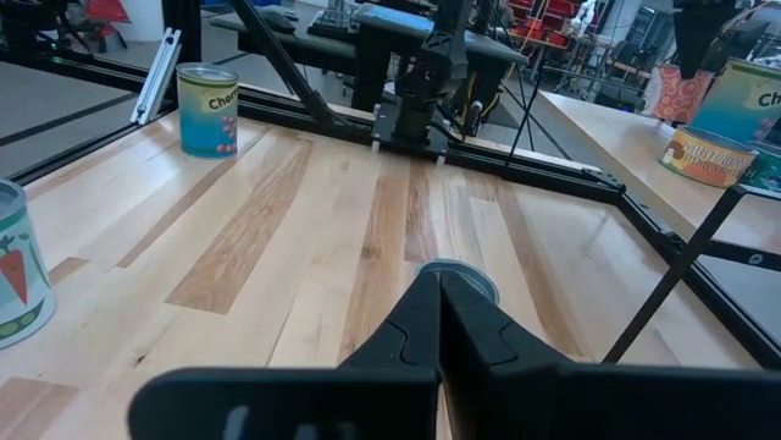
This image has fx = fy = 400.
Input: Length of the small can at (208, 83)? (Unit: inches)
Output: 4.3 inches
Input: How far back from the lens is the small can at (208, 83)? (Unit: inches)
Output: 17.5 inches
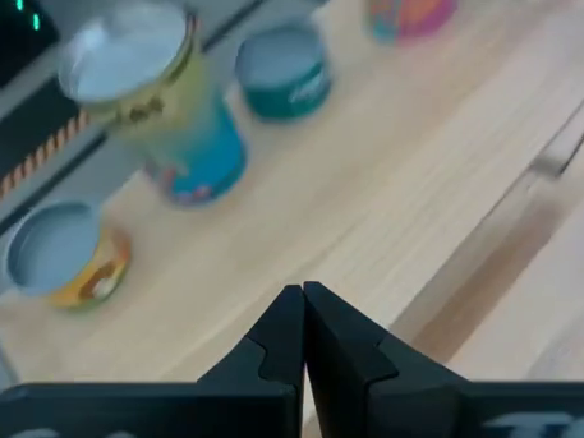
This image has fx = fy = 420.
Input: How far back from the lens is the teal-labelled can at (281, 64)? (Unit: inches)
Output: 10.3 inches
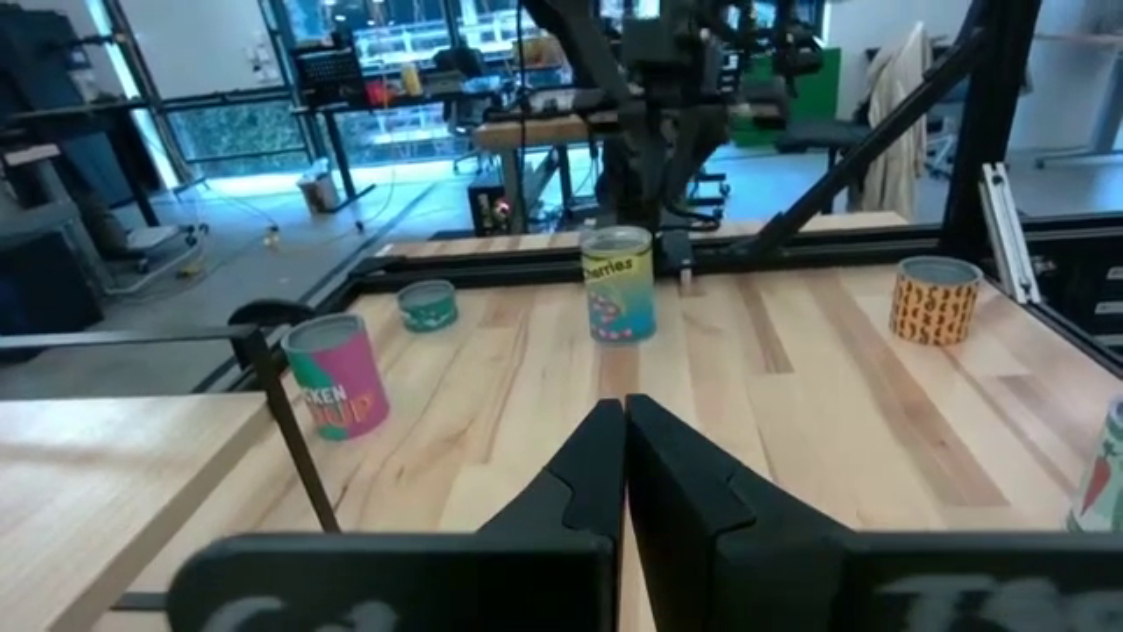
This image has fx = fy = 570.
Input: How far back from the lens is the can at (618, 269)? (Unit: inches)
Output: 20.6 inches
